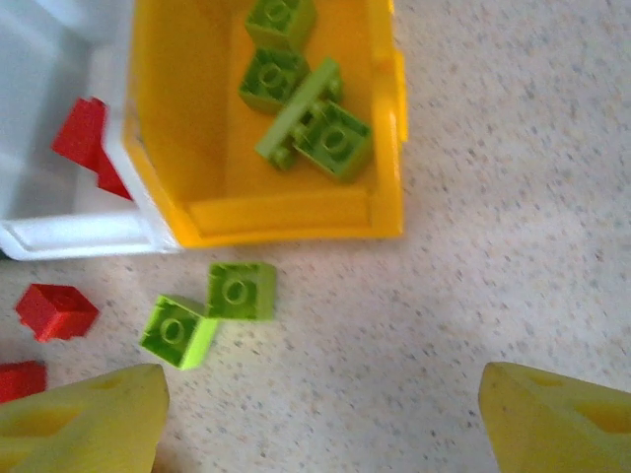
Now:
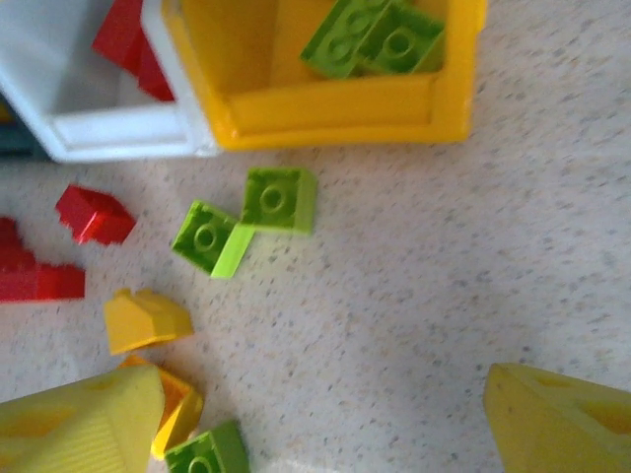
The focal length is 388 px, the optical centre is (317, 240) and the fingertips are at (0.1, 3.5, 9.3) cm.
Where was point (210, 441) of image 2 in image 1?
out of view
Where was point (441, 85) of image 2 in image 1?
[376, 195]
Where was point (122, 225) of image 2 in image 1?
[86, 317]
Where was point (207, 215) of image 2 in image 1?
[173, 307]
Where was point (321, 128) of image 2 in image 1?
[275, 230]
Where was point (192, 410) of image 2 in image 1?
out of view
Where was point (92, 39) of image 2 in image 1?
[50, 141]
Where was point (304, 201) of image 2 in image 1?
[264, 290]
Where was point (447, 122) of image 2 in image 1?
[384, 223]
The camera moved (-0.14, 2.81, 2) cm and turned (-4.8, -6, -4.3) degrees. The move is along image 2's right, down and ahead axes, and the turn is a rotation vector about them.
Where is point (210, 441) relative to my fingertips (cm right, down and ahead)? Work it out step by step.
In image 1: out of view, so can't triangulate
Depth by eye: about 18.7 cm
Right of the camera = (x - centre x) * depth / focal length = (210 - 317) * 18.7 / 388 = -5.2 cm
Down from the camera = (y - centre y) * depth / focal length = (441 - 240) * 18.7 / 388 = 9.7 cm
From the fingertips = (right, down, depth) - fingertips = (-5.2, 9.7, 18.7) - (0.1, 3.5, 9.3) = (-5.3, 6.2, 9.4) cm
Between the fingers? no
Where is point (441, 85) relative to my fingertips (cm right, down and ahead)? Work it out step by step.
In image 1: (376, 195)
Lens distortion: small
Without the rotation = (376, 195) rotated by (4.8, 6, 4.3) degrees = (424, 167)
Parallax in y = 167 - 85 = 82 px
Pixels from centre = 167 - 240 = -73 px
Depth = (focal length * move down - pixels from centre * move ahead) / parallax = (388 * 2.81 - (-73) * 2) / 82 = (1090.28 - (-146)) / 82 = 1236.28 / 82 = 15.1 cm
Right of the camera = (x - centre x) * depth / focal length = (441 - 317) * 15.1 / 388 = 4.8 cm
Down from the camera = (y - centre y) * depth / focal length = (85 - 240) * 15.1 / 388 = -6.0 cm
From the fingertips = (right, down, depth) - fingertips = (4.8, -6.0, 15.1) - (0.1, 3.5, 9.3) = (4.7, -9.5, 5.8) cm
Between the fingers? no
